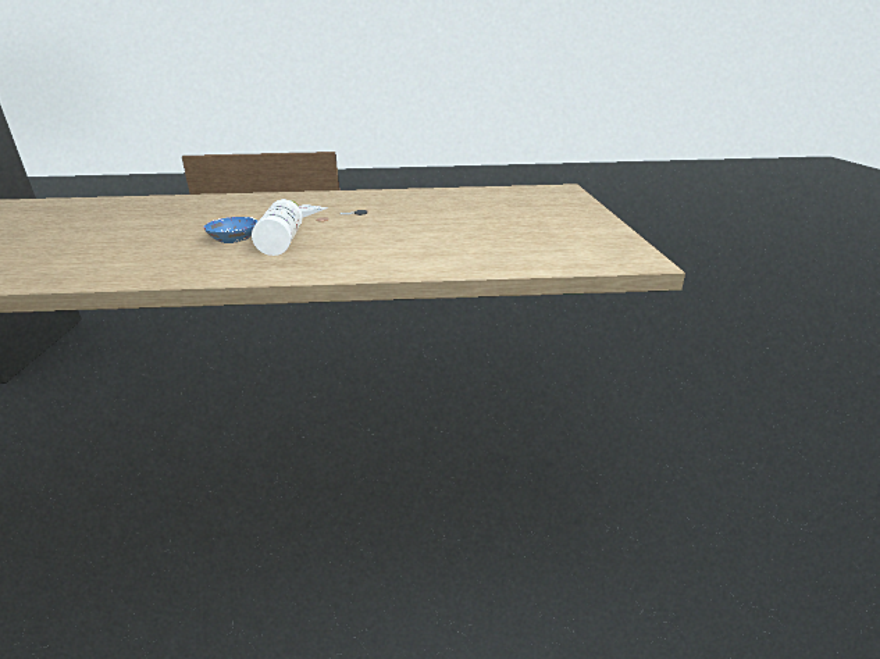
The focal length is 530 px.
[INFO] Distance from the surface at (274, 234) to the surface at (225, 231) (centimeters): 11
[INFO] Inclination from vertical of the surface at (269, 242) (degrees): 0
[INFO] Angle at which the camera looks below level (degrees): 28
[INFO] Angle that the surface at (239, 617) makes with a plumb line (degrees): 90
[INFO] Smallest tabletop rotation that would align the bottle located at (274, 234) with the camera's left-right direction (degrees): 86
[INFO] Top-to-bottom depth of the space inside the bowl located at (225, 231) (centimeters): 2
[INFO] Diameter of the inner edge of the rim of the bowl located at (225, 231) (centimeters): 9
